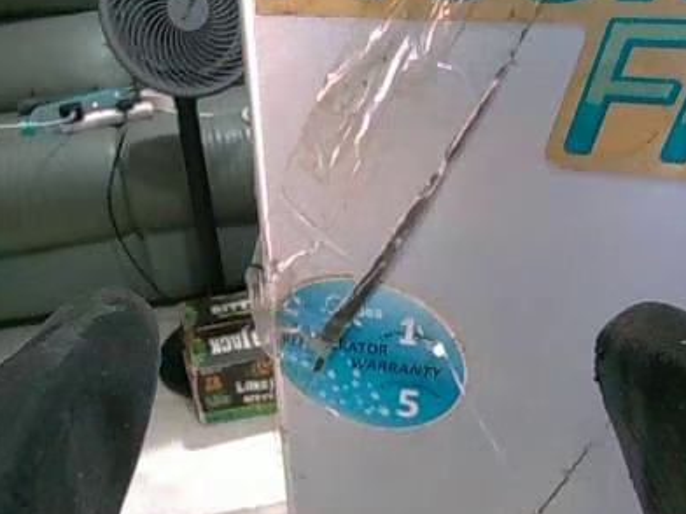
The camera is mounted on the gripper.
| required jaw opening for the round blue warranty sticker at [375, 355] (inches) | 2.9 |
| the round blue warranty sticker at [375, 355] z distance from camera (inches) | 11.1 |
